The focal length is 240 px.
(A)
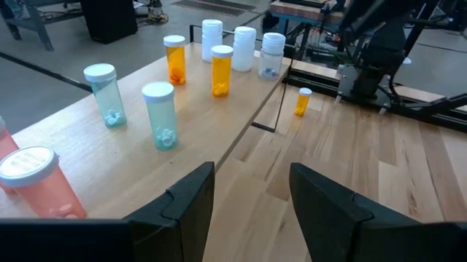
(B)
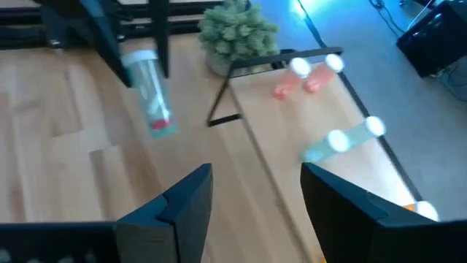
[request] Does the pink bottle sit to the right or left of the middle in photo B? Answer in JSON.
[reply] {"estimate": "right"}
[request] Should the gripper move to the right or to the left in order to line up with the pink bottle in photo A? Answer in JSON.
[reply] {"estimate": "left"}
